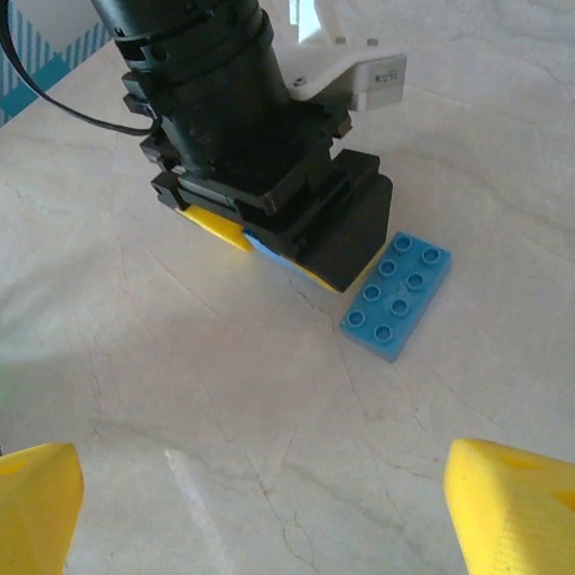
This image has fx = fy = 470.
I need the distance from the fingertips to the blue lego at [383, 316]. about 166 mm
